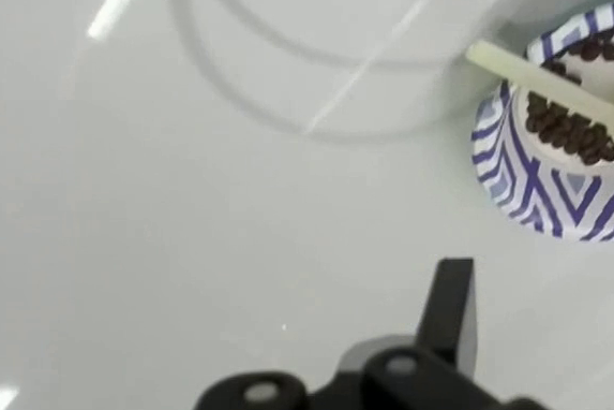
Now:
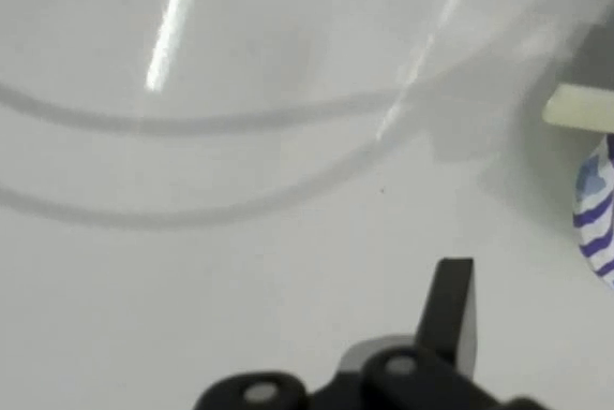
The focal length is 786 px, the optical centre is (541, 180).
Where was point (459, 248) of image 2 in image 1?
[391, 157]
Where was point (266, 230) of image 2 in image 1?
[267, 109]
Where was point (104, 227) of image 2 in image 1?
[164, 78]
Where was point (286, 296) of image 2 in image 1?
[264, 164]
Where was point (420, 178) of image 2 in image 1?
[378, 97]
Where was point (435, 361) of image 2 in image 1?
on the gripper
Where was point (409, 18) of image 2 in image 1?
out of view
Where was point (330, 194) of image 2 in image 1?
[317, 94]
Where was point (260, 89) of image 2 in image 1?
[295, 10]
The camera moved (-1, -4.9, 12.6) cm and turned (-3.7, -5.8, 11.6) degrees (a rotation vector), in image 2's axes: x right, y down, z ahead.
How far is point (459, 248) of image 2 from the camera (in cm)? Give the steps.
Match in image 1: (391, 157)
Lens distortion: small
Without the rotation = (391, 157) rotated by (3.7, 5.8, -11.6) degrees = (465, 129)
Parallax in y = 129 - 248 = -119 px
Pixels from centre = 129 - 180 = -51 px
Depth = (focal length × move down - pixels from centre × move ahead) / parallax = (786 × (-4.9) - (-51) × 12.6) / (-119) = (-3851.4 - (-642.6)) / (-119) = -3208.8 / (-119) = 27.0 cm
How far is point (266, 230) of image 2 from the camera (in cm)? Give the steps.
Match in image 1: (267, 109)
Lens distortion: small
Without the rotation = (267, 109) rotated by (3.7, 5.8, -11.6) degrees = (338, 108)
Parallax in y = 108 - 230 = -122 px
Pixels from centre = 108 - 180 = -72 px
Depth = (focal length × move down - pixels from centre × move ahead) / parallax = (786 × (-4.9) - (-72) × 12.6) / (-122) = (-3851.4 - (-907.2)) / (-122) = -2944.2 / (-122) = 24.1 cm
